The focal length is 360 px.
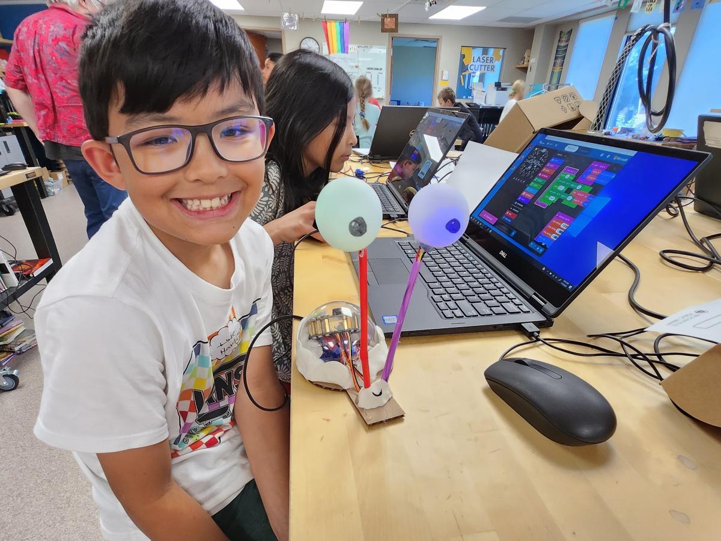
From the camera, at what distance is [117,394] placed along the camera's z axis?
0.43m

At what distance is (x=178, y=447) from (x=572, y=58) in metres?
7.42

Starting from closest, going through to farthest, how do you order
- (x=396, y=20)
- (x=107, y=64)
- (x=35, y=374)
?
(x=107, y=64)
(x=35, y=374)
(x=396, y=20)

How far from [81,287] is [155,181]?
0.15 meters

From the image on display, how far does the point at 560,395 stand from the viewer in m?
0.41

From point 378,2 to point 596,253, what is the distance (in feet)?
18.7

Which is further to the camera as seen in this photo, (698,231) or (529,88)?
(529,88)

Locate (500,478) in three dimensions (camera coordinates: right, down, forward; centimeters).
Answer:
(14, 21, 36)

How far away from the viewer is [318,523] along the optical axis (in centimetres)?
32

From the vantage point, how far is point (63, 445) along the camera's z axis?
424 millimetres

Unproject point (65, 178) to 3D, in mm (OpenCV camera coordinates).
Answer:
(-3465, -1082, 4188)

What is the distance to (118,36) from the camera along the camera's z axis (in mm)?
426

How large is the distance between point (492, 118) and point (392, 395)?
3.31 m

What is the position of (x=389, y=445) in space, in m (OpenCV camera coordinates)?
(0.03, 0.19, 0.39)

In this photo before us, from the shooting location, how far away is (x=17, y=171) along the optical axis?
1.47 meters

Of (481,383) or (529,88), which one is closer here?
(481,383)

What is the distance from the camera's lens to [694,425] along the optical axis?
431 millimetres

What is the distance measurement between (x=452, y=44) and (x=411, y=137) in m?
6.20

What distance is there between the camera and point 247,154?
0.48 metres

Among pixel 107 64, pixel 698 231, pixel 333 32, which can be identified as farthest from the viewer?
pixel 333 32

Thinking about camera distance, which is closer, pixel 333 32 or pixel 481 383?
pixel 481 383

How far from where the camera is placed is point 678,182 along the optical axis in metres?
0.49

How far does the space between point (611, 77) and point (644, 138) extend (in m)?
0.35
